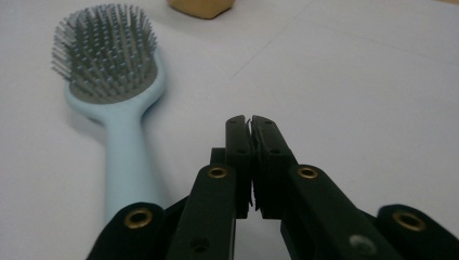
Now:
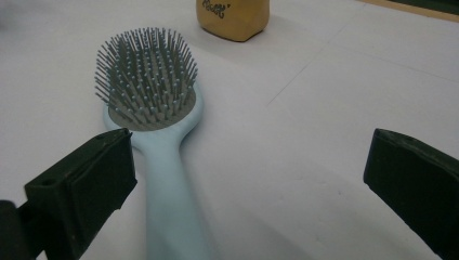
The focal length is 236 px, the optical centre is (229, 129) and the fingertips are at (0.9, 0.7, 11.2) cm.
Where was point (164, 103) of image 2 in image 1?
[122, 75]
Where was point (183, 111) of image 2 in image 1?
[144, 84]
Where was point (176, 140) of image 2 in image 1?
[137, 111]
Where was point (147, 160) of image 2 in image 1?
[107, 131]
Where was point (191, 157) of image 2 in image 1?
[154, 128]
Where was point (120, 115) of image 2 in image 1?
[81, 90]
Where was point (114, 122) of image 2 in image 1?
[75, 97]
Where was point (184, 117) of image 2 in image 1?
[145, 90]
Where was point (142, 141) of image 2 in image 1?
[102, 113]
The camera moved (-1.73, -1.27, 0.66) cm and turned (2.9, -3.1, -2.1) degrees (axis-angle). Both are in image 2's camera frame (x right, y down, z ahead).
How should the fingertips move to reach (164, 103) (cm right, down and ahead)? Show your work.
Match in image 1: (122, 75)
Lens distortion: small
Corrected for the turn = (122, 75) rotated by (-2.9, 3.1, 2.1) degrees = (140, 85)
Shift in x = 140 - 164 = -24 px
Pixels from centre = 140 - 229 = -89 px
Depth = (focal length * move right - pixels from centre * move ahead) / shift = (236 * (-1.73) - (-89) * 0.66) / (-24) = (-408.28 - (-58.74)) / (-24) = -349.54 / (-24) = 14.6 cm
Right of the camera = (x - centre x) * depth / focal length = (164 - 229) * 14.6 / 236 = -4.0 cm
Down from the camera = (y - centre y) * depth / focal length = (103 - 129) * 14.6 / 236 = -1.6 cm
Offset = (right, down, depth) - fingertips = (-4.0, -1.6, 14.6) - (0.9, 0.7, 11.2) = (-4.9, -2.3, 3.4) cm
Between the fingers? no
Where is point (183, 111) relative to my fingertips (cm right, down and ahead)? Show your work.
Match in image 1: (144, 84)
Lens distortion: small
Corrected for the turn = (144, 84) rotated by (-2.9, 3.1, 2.1) degrees = (160, 94)
Shift in x = 160 - 183 = -23 px
Pixels from centre = 160 - 229 = -69 px
Depth = (focal length * move right - pixels from centre * move ahead) / shift = (236 * (-1.73) - (-69) * 0.66) / (-23) = (-408.28 - (-45.54)) / (-23) = -362.74 / (-23) = 15.8 cm
Right of the camera = (x - centre x) * depth / focal length = (183 - 229) * 15.8 / 236 = -3.1 cm
Down from the camera = (y - centre y) * depth / focal length = (111 - 129) * 15.8 / 236 = -1.2 cm
Offset = (right, down, depth) - fingertips = (-3.1, -1.2, 15.8) - (0.9, 0.7, 11.2) = (-4.0, -1.9, 4.6) cm
Between the fingers? no
